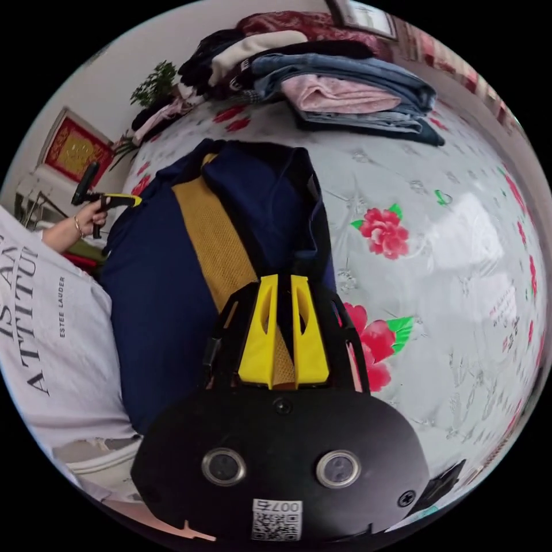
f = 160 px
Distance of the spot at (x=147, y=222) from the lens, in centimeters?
29.3 centimeters from the camera.
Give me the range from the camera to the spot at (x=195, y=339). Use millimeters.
217 millimeters.
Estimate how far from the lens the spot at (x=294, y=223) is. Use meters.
That's 0.221 meters.
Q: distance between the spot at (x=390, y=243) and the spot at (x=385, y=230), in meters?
Estimated: 0.021 meters.
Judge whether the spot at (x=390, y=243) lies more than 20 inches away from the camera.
Nope.
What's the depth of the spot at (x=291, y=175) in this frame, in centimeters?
That's 23.6 centimeters.
